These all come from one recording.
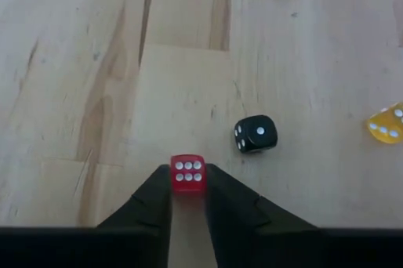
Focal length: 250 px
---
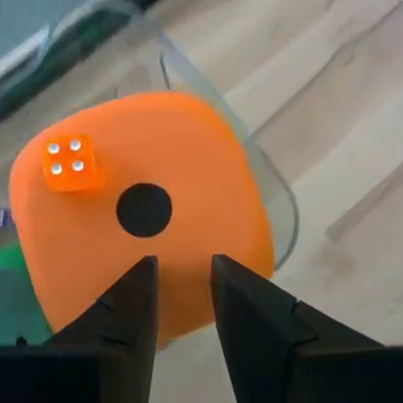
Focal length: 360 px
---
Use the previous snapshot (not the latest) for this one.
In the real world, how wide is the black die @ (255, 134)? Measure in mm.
Roughly 17 millimeters.
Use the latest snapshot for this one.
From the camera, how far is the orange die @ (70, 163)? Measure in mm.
Somewhere near 107 millimeters.
